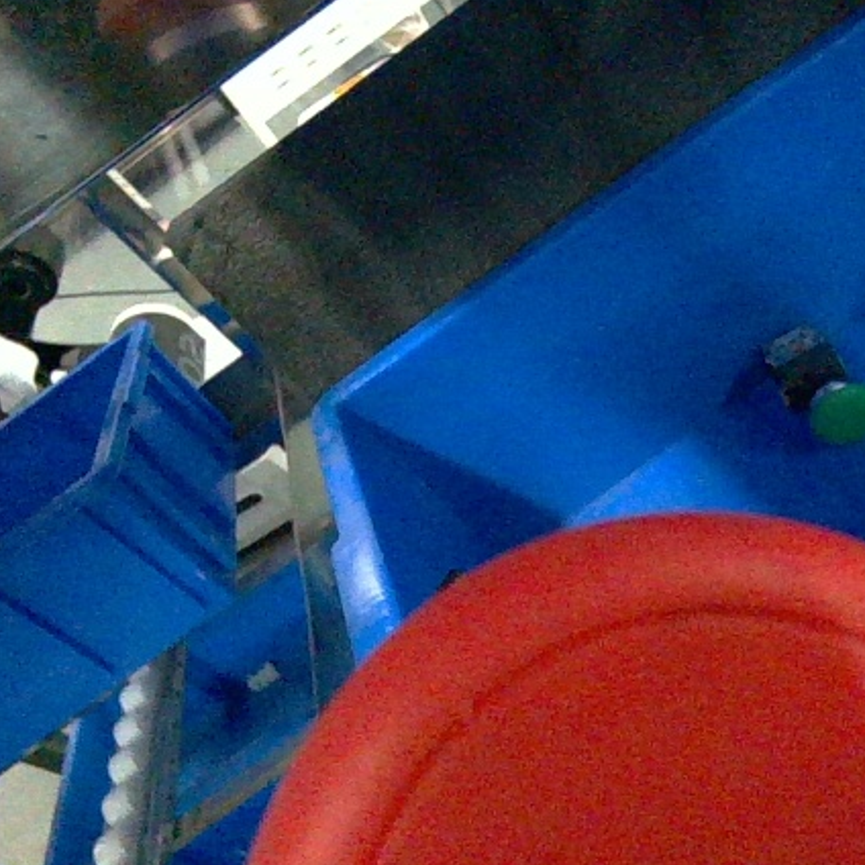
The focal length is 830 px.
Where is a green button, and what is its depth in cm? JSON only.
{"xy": [843, 411], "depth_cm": 43.1}
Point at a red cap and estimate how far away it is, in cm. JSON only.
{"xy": [727, 725], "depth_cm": 7.9}
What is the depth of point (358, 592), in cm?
31.8
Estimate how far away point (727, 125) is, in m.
0.415
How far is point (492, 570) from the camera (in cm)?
11.8
